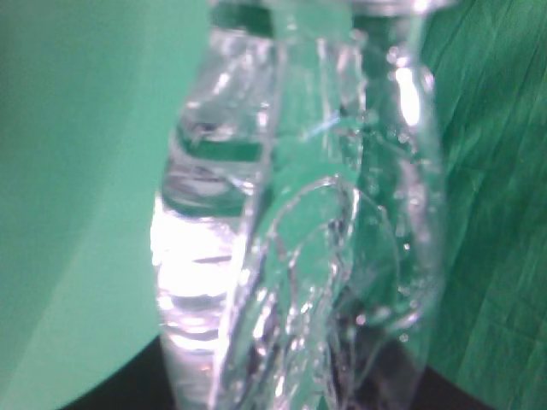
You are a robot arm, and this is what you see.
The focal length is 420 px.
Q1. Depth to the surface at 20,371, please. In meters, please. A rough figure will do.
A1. Roughly 0.18 meters from the viewpoint.

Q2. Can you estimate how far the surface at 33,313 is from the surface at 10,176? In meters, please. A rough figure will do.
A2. That's roughly 0.07 meters.

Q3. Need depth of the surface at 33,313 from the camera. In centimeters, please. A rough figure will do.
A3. About 18 centimeters.

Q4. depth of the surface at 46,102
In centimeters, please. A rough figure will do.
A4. Around 16 centimeters.

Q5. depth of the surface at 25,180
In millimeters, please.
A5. Close to 159 millimeters.

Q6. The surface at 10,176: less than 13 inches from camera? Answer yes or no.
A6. yes

